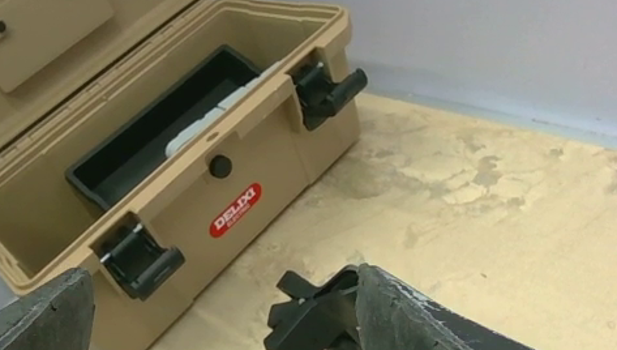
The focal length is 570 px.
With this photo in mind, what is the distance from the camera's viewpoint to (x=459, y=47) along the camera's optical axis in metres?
0.708

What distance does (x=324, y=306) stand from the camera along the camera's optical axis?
28.9cm

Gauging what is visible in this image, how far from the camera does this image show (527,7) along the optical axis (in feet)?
2.031

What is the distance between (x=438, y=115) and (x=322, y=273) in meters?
0.267

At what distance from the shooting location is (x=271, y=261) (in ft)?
2.066

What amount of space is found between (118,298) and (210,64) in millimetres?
359

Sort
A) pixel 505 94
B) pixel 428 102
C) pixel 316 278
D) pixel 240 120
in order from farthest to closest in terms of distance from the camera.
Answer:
pixel 428 102, pixel 505 94, pixel 316 278, pixel 240 120

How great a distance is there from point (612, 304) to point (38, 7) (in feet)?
2.136

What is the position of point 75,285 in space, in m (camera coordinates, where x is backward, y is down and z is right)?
(-0.124, 0.026, -0.054)

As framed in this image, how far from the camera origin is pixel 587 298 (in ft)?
1.663

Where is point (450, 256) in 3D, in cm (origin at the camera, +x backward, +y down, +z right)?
(-57.5, 8.1, 13.6)

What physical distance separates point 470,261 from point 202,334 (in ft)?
0.908

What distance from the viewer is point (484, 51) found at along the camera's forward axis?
0.690 meters

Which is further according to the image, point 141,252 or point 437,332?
point 141,252

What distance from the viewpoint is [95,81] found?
68.4cm

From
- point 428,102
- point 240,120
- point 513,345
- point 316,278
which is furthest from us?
point 428,102

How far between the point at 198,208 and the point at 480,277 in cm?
27.6

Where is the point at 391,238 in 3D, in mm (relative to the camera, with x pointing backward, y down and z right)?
(-611, 67, 85)

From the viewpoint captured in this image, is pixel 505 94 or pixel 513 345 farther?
pixel 505 94

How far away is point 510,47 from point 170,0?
16.76 inches

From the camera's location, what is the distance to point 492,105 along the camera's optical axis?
0.720 m

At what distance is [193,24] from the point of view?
740 millimetres

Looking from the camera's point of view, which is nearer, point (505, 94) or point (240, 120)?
point (240, 120)
